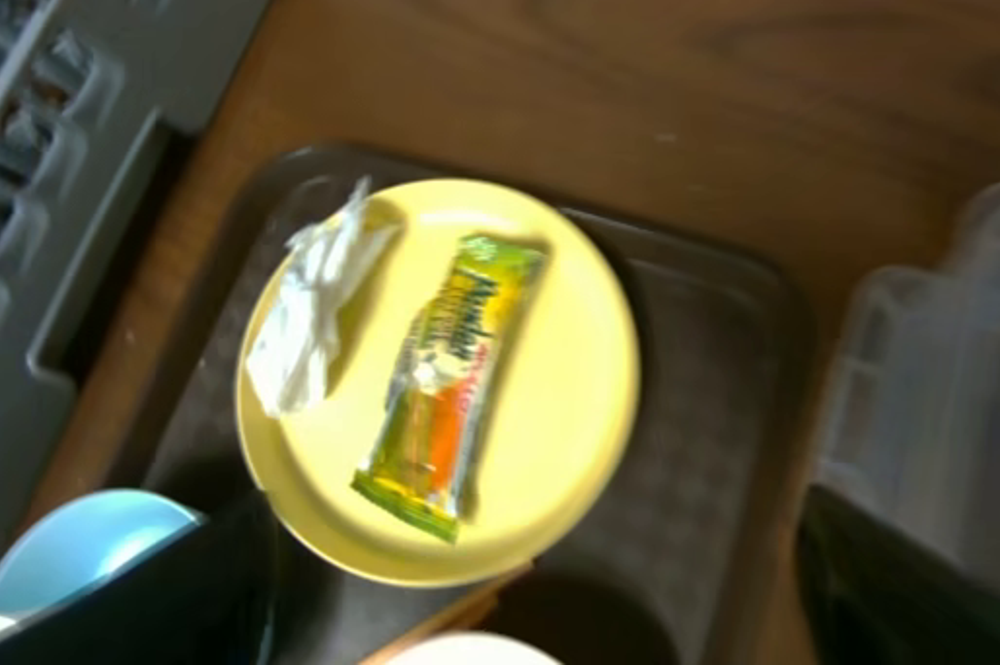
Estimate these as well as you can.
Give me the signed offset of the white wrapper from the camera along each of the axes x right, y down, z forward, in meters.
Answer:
[-0.085, -0.028, 0.288]
